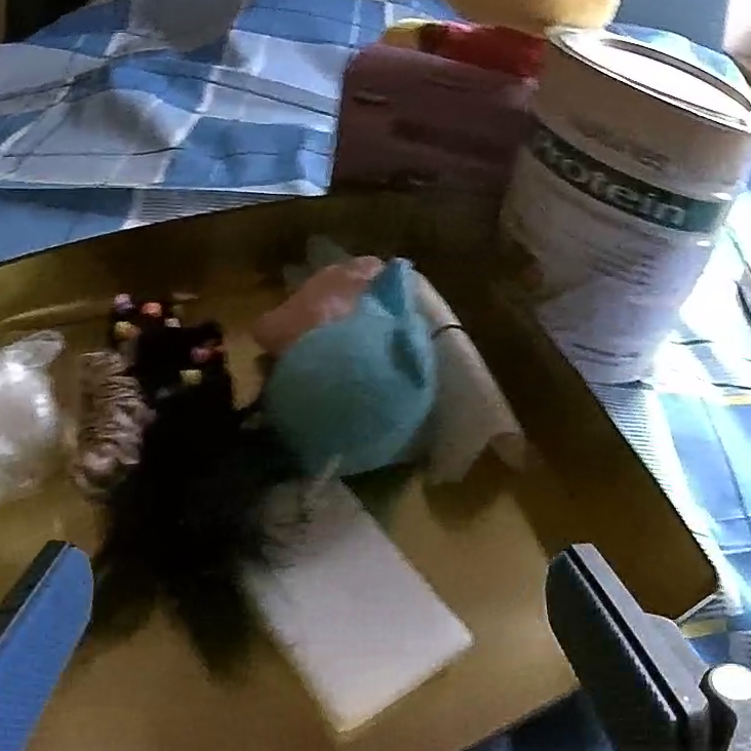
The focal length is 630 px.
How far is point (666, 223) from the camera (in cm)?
25.2
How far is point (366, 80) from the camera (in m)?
0.321
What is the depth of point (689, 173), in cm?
23.4
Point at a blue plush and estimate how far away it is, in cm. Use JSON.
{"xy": [349, 397], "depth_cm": 22.0}
